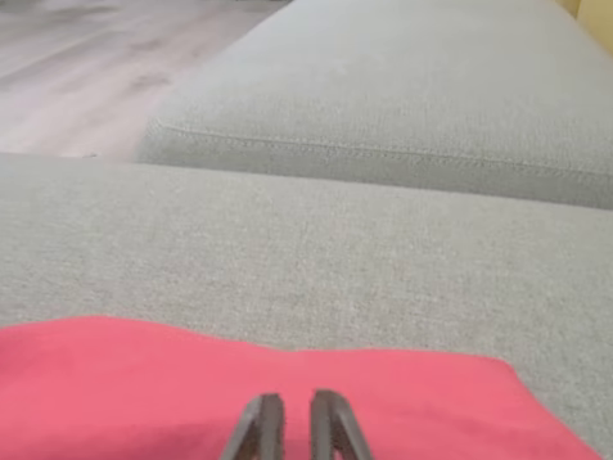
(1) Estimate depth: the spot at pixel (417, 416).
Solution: around 14.9 centimetres
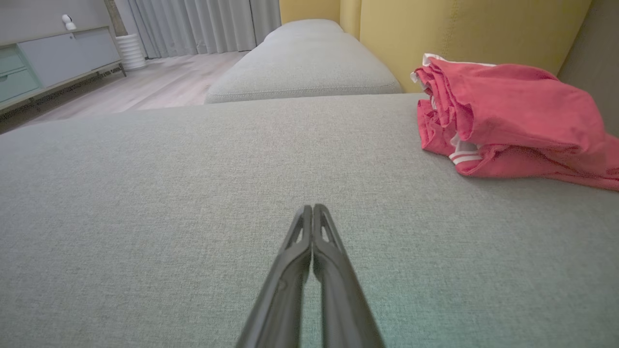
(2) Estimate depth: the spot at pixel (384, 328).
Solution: around 13.7 centimetres
